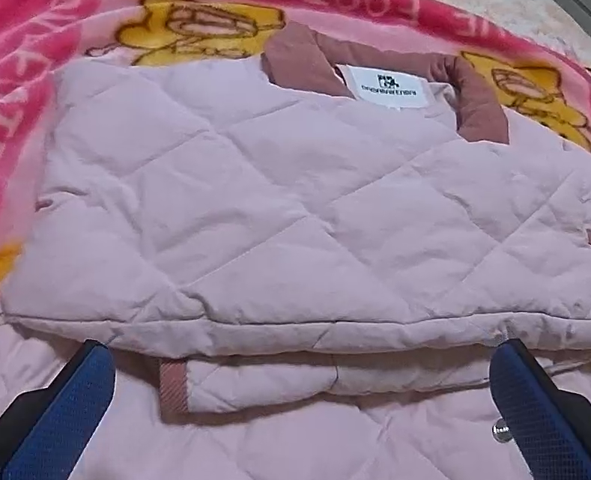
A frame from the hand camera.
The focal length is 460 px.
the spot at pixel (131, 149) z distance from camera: 22.8 centimeters
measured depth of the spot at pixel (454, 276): 21.3 centimeters
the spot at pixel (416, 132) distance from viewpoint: 28.1 centimeters
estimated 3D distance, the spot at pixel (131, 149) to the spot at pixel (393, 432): 19.6 centimeters
